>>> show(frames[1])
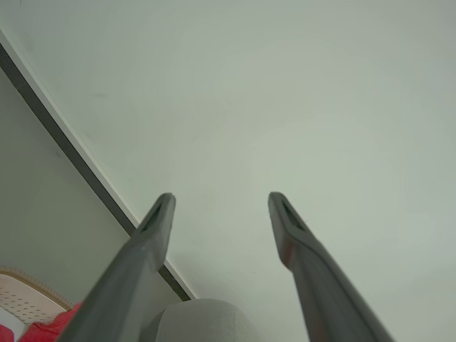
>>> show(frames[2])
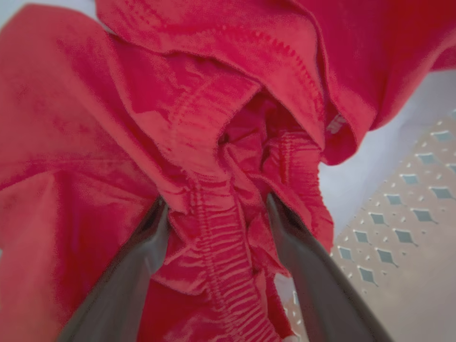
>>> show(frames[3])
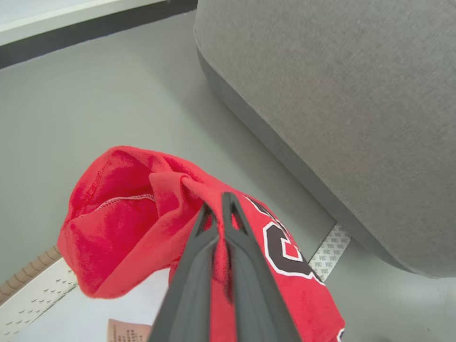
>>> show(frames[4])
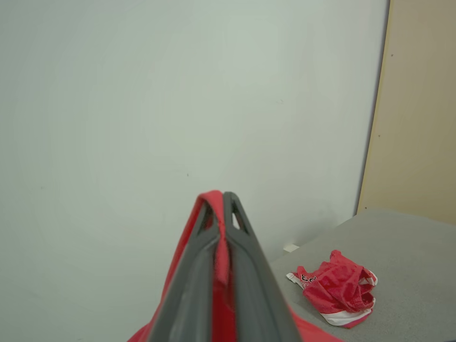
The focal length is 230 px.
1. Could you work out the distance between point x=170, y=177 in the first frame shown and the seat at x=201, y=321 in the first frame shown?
416 mm.
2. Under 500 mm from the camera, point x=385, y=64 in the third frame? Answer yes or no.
Yes.
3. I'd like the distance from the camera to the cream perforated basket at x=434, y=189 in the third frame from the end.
104 mm.
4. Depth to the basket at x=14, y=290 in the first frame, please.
328 mm.
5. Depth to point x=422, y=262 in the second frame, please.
95 mm.
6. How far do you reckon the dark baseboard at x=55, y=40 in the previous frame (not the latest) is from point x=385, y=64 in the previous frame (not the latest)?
530 mm.
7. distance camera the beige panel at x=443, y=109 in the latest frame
1237 mm.
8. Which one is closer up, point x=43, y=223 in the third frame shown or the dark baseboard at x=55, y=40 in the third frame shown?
Point x=43, y=223 in the third frame shown.
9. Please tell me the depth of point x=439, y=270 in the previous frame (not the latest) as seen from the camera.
305 mm.
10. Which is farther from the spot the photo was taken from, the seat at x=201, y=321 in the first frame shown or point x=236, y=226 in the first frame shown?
Point x=236, y=226 in the first frame shown.
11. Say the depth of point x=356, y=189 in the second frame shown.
133 mm.
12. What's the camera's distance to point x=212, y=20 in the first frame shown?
527 mm.
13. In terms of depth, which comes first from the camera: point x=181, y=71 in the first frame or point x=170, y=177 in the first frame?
Point x=181, y=71 in the first frame.
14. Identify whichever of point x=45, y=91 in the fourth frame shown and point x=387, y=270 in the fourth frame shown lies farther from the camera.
Point x=387, y=270 in the fourth frame shown.
